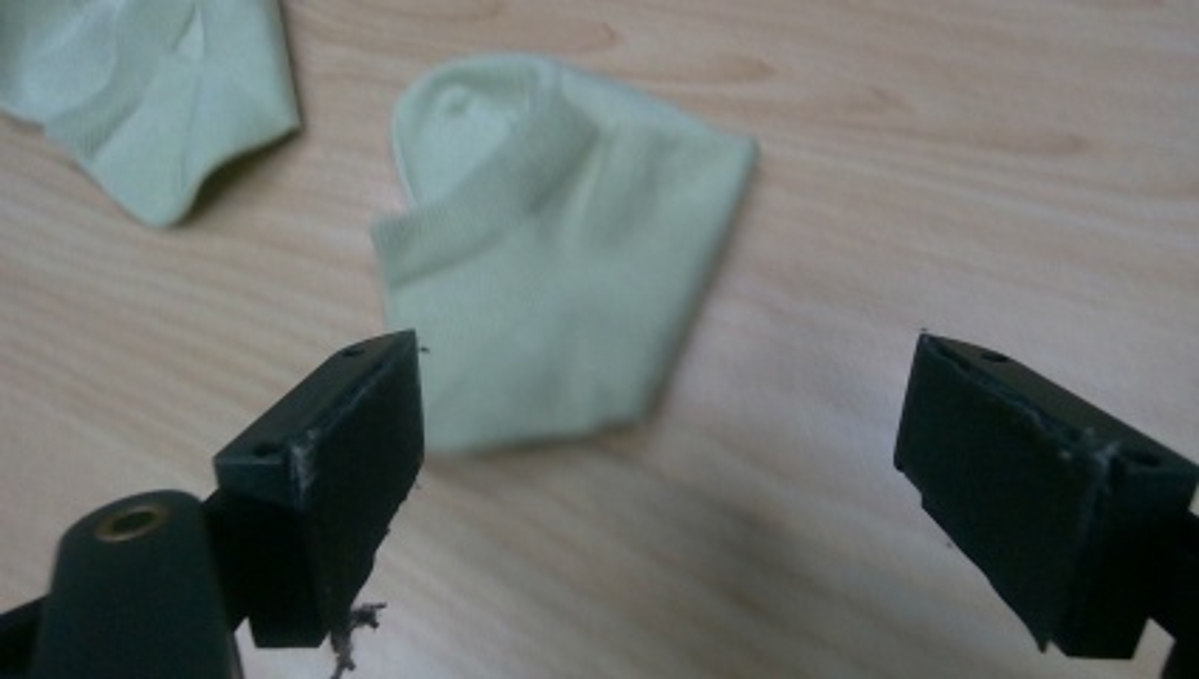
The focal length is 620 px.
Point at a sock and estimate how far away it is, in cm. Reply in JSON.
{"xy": [547, 253], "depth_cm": 16.7}
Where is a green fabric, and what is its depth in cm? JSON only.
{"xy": [148, 77], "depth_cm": 20.8}
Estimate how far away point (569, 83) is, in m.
0.189
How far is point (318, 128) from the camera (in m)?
0.193
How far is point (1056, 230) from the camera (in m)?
0.155
